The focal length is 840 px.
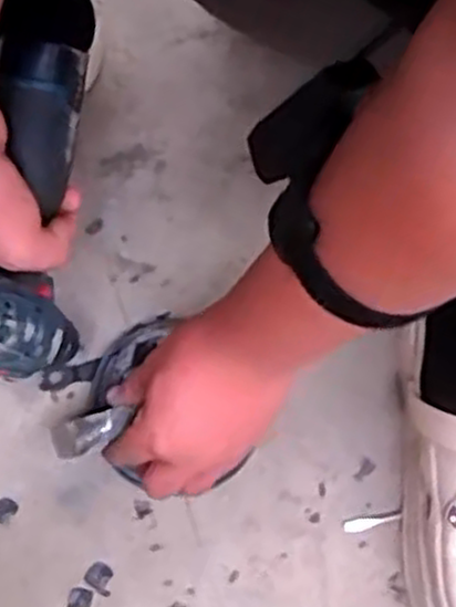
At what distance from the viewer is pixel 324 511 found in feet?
2.154

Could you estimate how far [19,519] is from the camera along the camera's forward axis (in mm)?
639

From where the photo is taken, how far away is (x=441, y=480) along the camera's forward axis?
0.597m

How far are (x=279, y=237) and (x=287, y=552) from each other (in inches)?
13.22

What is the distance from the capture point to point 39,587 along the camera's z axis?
0.630 metres

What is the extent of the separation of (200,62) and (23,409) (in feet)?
1.087

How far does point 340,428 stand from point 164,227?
214mm

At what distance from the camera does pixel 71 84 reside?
1.517 feet

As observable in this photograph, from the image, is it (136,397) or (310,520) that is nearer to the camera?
(136,397)

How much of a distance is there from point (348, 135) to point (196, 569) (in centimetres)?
38.7

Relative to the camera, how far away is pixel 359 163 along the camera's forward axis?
13.56 inches

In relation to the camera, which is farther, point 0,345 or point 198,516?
point 198,516

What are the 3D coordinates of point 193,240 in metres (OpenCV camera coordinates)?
(-0.029, -0.052, 0.694)

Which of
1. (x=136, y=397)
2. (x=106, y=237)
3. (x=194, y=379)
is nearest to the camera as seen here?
(x=194, y=379)

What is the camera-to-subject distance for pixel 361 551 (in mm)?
651

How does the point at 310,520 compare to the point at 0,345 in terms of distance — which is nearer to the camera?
the point at 0,345

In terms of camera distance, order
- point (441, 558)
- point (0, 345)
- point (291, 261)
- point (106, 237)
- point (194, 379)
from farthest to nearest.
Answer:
point (106, 237), point (441, 558), point (194, 379), point (0, 345), point (291, 261)

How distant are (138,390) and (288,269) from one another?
0.181 m

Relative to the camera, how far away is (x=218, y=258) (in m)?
0.691

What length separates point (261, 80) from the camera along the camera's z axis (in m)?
0.717

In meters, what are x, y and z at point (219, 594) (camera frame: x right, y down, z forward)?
(-0.007, 0.217, 0.635)

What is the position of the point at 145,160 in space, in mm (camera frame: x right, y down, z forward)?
(-69, -119, 699)

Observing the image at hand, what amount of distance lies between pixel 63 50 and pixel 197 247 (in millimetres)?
260
